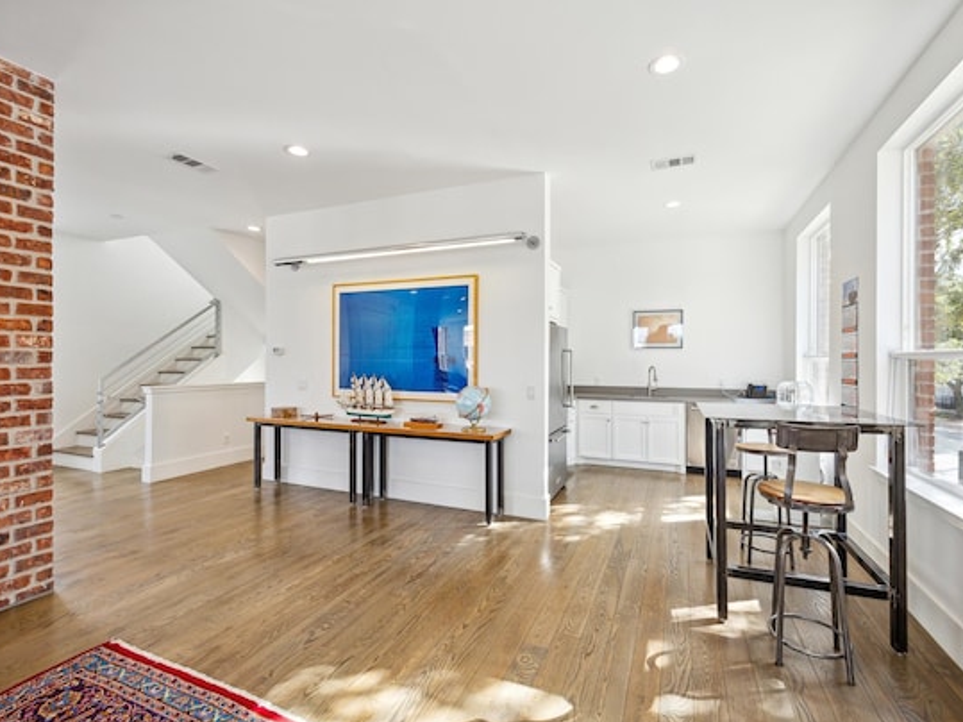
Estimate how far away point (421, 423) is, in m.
4.316
